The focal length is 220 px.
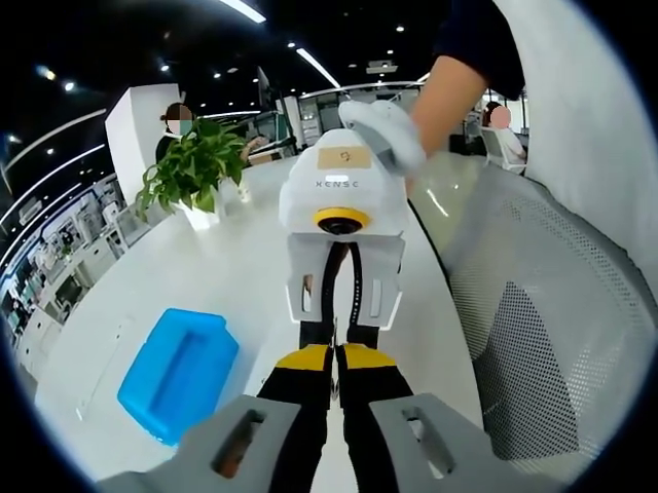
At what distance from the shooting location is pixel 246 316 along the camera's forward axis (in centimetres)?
27.8

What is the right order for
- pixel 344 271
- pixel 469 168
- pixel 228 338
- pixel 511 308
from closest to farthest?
pixel 511 308 → pixel 228 338 → pixel 344 271 → pixel 469 168

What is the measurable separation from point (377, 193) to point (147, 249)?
904mm

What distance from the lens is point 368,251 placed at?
5.83 inches

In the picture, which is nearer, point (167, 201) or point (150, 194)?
point (150, 194)

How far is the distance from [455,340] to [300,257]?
0.605 feet

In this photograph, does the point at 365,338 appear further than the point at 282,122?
No

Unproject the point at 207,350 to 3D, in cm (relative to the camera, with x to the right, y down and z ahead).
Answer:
(-13.0, 10.7, 17.7)

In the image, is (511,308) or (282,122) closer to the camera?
(511,308)

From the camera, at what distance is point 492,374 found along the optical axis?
15.2 cm

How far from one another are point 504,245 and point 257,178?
1180mm

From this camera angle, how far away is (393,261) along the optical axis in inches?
5.73

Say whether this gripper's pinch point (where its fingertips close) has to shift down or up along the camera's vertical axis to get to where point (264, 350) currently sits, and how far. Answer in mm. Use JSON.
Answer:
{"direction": "down", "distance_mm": 64}

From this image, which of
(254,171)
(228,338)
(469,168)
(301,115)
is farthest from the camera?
(301,115)

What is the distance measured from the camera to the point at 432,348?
19.1 cm

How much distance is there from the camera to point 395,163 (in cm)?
10.6

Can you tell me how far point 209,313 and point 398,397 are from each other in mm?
236

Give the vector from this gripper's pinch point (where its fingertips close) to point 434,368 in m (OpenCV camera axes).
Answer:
(0.096, 0.061, 0.057)

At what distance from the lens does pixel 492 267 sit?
20.8 centimetres

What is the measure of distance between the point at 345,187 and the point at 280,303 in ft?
0.792

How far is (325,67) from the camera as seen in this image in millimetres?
3802

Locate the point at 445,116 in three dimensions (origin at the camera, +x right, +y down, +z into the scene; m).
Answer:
(0.123, -0.143, 0.183)

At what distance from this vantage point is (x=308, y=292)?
0.150 m

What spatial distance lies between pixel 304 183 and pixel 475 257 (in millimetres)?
251

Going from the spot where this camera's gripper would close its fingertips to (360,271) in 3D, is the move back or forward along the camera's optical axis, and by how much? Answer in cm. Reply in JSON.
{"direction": "forward", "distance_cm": 3.3}

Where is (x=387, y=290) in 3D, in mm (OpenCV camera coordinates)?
(37, 29, 143)

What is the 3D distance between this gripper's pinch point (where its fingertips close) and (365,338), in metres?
0.028
